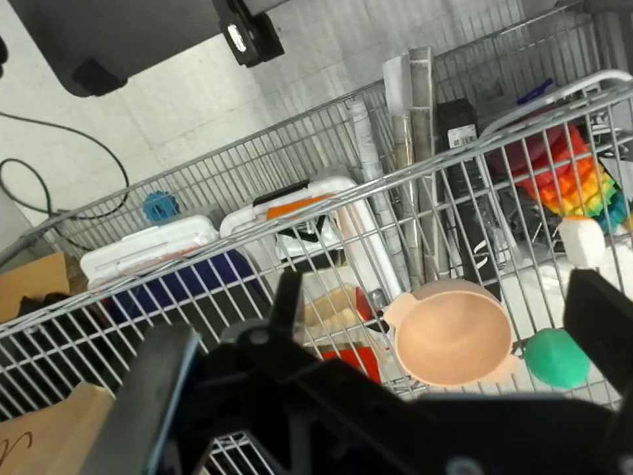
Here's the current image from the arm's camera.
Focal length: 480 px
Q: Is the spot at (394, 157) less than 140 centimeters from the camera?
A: Yes.
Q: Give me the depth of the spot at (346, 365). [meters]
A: 0.098 meters.
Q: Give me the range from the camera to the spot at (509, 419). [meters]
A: 0.088 meters.
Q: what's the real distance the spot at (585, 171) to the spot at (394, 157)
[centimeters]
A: 40.0 centimeters.
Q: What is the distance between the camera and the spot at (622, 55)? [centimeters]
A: 92.9 centimeters.
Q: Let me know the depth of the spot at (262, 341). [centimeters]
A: 11.5 centimeters.
